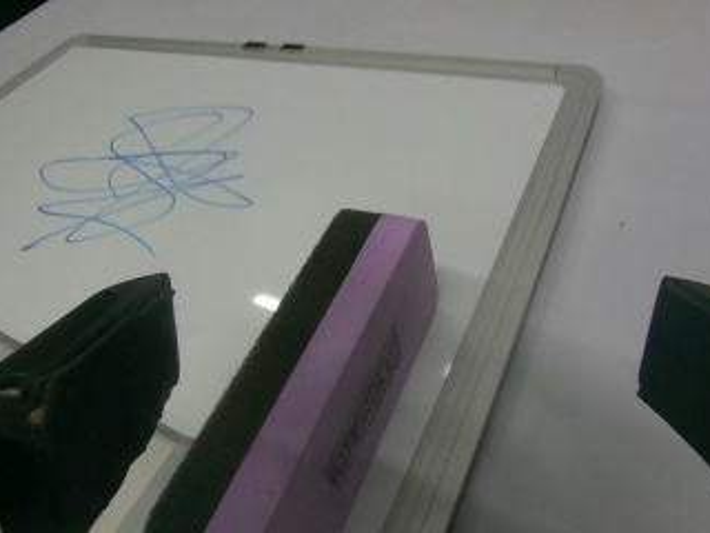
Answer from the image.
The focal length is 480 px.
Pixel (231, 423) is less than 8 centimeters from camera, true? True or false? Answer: False.
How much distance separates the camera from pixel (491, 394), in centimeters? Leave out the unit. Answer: 16.0
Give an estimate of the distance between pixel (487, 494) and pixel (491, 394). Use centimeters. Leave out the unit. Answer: 3.1
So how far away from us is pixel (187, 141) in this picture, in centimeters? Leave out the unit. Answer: 29.5
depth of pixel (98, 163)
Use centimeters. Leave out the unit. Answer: 30.1
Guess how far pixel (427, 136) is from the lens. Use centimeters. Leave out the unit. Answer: 25.0
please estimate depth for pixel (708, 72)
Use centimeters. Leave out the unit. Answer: 24.7
